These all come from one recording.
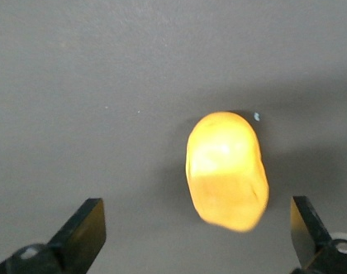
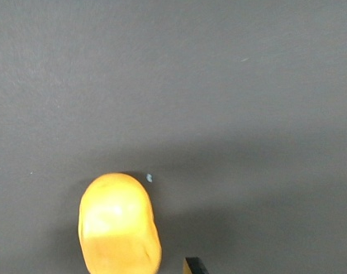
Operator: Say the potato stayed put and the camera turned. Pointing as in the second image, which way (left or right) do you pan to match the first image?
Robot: left
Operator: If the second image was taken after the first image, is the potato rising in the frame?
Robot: no
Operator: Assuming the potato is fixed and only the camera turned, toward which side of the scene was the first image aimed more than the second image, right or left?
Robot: left
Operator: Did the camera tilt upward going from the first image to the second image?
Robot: yes
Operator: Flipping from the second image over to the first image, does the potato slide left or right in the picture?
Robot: right
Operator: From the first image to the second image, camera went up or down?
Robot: up
